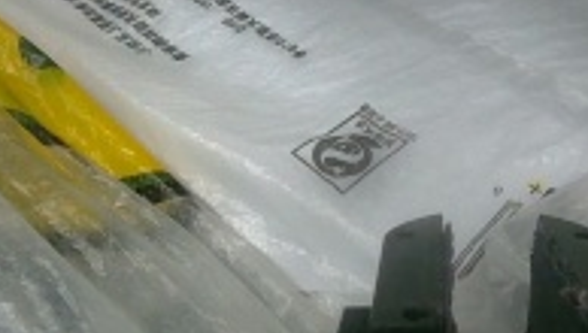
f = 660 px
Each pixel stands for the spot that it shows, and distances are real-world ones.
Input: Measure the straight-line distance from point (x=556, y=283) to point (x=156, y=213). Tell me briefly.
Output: approx 3.4 inches
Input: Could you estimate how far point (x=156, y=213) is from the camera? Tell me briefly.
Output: It's roughly 5.5 inches from the lens.
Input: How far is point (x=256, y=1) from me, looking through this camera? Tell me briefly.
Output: It's 7.1 inches away.
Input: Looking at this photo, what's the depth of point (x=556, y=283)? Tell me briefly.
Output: Somewhere near 3.2 inches.
